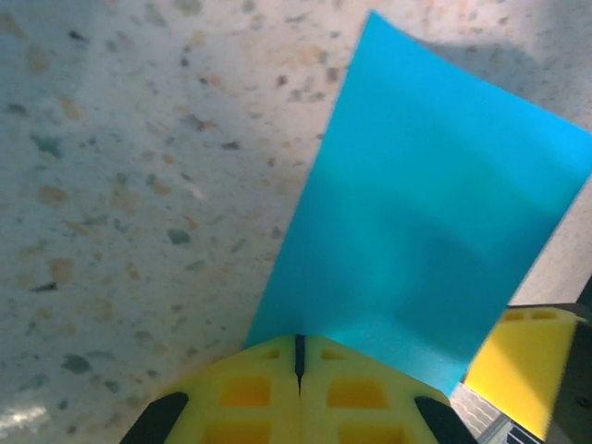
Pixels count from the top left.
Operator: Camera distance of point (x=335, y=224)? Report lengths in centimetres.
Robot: 8.2 centimetres
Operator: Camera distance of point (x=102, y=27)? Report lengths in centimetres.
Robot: 4.3 centimetres
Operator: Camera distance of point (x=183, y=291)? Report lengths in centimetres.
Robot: 6.6 centimetres
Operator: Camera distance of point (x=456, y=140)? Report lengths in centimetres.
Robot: 8.6 centimetres
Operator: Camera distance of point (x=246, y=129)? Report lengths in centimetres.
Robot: 6.1 centimetres
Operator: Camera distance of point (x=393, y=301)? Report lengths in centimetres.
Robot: 9.9 centimetres
